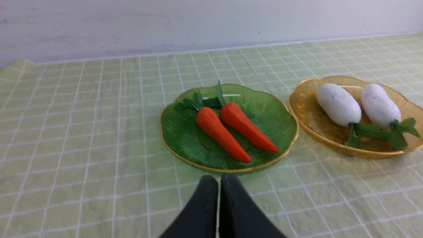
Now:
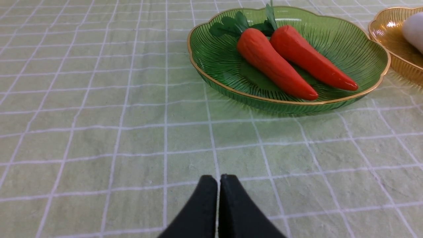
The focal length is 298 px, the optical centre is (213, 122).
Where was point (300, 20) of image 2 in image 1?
[241, 95]
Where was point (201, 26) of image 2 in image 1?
[168, 106]
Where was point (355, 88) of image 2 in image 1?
[277, 151]
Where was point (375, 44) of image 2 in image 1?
[291, 114]
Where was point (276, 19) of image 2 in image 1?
[223, 95]
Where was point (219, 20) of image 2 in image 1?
[181, 101]
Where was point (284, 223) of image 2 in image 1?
out of view
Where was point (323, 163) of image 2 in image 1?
hidden
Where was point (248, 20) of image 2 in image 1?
[203, 97]
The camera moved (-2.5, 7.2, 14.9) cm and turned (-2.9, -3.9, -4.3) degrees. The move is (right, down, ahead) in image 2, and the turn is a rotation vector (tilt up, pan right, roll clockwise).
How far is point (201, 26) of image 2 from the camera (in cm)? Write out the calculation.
Match in image 1: (168, 106)
Lens distortion: small
Without the rotation = (168, 106) rotated by (2.9, 3.9, 4.3) degrees = (190, 88)
Disparity in y = 88 - 26 = 62 px
Pixels from centre = 88 - 122 = -34 px
Depth = (focal length · move down - pixels from centre · move ahead) / disparity = (298 · 7.2 - (-34) · 14.9) / 62 = (2145.6 - (-506.6)) / 62 = 2652.2 / 62 = 42.8 cm
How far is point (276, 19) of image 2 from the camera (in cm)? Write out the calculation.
Match in image 1: (223, 95)
Lens distortion: small
Without the rotation = (223, 95) rotated by (2.9, 3.9, 4.3) degrees = (246, 81)
Disparity in y = 81 - 19 = 62 px
Pixels from centre = 81 - 122 = -41 px
Depth = (focal length · move down - pixels from centre · move ahead) / disparity = (298 · 7.2 - (-41) · 14.9) / 62 = (2145.6 - (-610.9)) / 62 = 2756.5 / 62 = 44.5 cm
